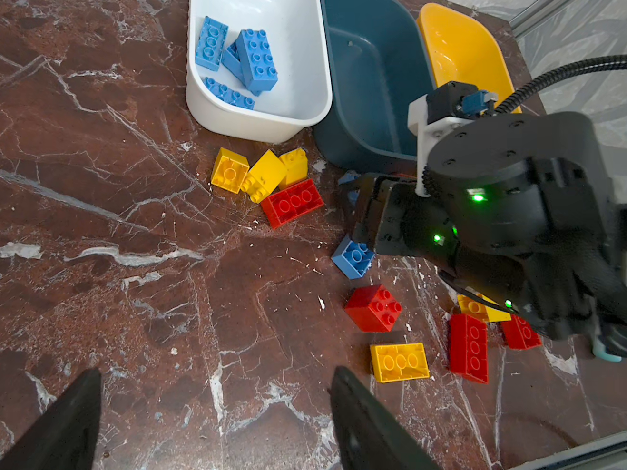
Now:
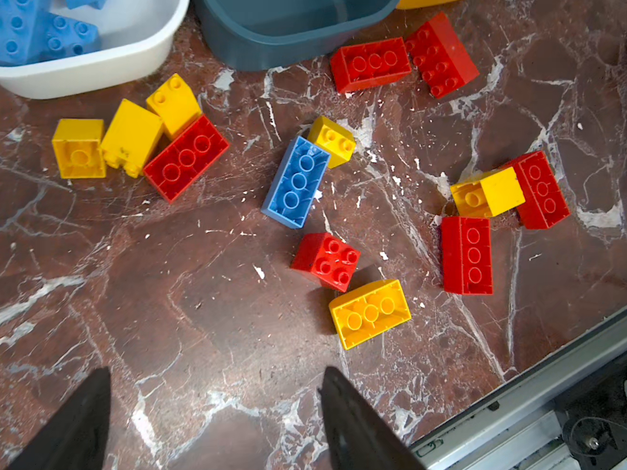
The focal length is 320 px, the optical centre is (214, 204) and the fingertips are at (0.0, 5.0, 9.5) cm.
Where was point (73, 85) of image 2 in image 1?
[236, 129]
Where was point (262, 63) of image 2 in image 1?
[349, 163]
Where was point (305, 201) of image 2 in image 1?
[365, 261]
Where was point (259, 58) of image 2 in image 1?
[351, 157]
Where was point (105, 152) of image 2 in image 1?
[250, 176]
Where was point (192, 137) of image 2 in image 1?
[301, 190]
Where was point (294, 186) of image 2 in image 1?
[359, 247]
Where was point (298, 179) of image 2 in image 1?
[362, 245]
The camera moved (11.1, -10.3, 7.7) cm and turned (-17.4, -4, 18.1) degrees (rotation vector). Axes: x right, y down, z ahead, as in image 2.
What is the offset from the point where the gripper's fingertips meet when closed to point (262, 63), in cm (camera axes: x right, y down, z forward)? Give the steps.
Match in image 1: (349, 163)
Lens distortion: small
Corrected for the turn = (349, 163) rotated by (17.4, 4, -18.1) degrees = (354, 3)
Parallax in x = 354 - 262 = 92 px
Pixels from centre = 354 - 214 = 140 px
Depth = (focal length · move right - pixels from centre · move ahead) / parallax = (320 · 11.1 - 140 · 7.7) / 92 = (3552 - 1078) / 92 = 2474 / 92 = 26.9 cm
Right of the camera ≈ 4.1 cm
Down from the camera ≈ -11.0 cm
Offset = (right, down, depth) - fingertips = (4.1, -11.0, 26.9) - (0.0, 5.0, 9.5) = (4.1, -16.0, 17.4) cm
Between the fingers? no
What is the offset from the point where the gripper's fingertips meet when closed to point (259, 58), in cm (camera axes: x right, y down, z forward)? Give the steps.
Match in image 1: (351, 157)
Lens distortion: small
Corrected for the turn = (351, 157) rotated by (17.4, 4, -18.1) degrees = (355, -6)
Parallax in x = 355 - 259 = 96 px
Pixels from centre = 355 - 214 = 141 px
Depth = (focal length · move right - pixels from centre · move ahead) / parallax = (320 · 11.1 - 141 · 7.7) / 96 = (3552 - 1085.7) / 96 = 2466.3 / 96 = 25.7 cm
Right of the camera ≈ 3.6 cm
Down from the camera ≈ -11.0 cm
Offset = (right, down, depth) - fingertips = (3.6, -11.0, 25.7) - (0.0, 5.0, 9.5) = (3.6, -16.0, 16.2) cm
Between the fingers? no
